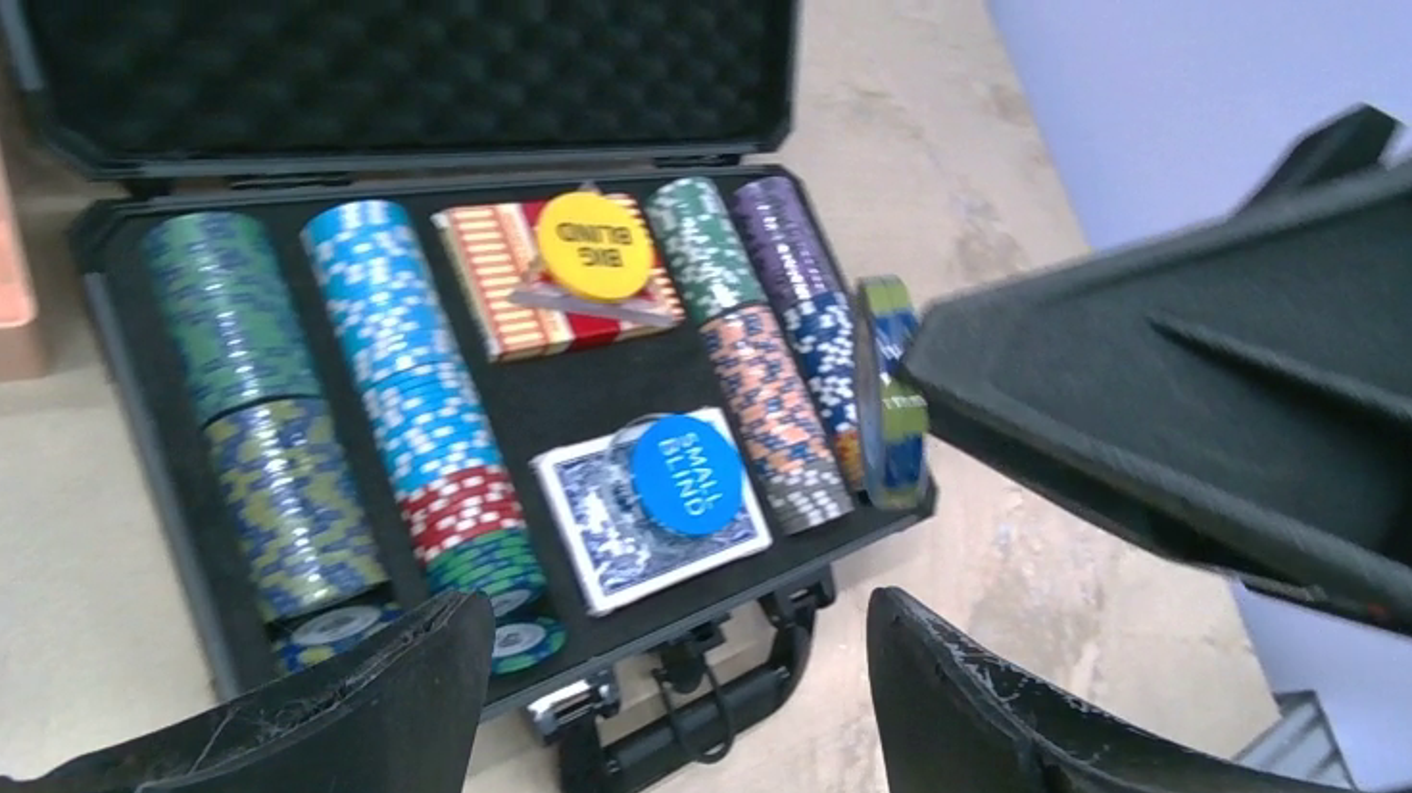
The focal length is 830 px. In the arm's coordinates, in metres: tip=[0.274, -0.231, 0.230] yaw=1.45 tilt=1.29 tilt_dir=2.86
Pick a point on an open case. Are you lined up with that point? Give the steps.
Open case: at (392, 77)
Spot straight below the gripper: (414, 726)
Offset right in the image ≈ -0.060 m
Offset up in the image ≈ 0.240 m
Image right, in the arm's axes = (cos(yaw), sin(yaw)) = (cos(1.45), sin(1.45)) = (0.121, 0.993)
Image up, in the arm's axes = (-sin(yaw), cos(yaw)) = (-0.993, 0.121)
Move = offset right × image right + offset up × image up = -0.060 × (0.121, 0.993) + 0.240 × (-0.993, 0.121) = (-0.246, -0.031) m
Goal = tip + move = (0.274, -0.231) + (-0.246, -0.031) = (0.028, -0.262) m
Length of the move = √((-0.246)² + (-0.031)²) = 0.248 m
Lined up (within 0.02 m)? 0.248 ≥ 0.02, so no
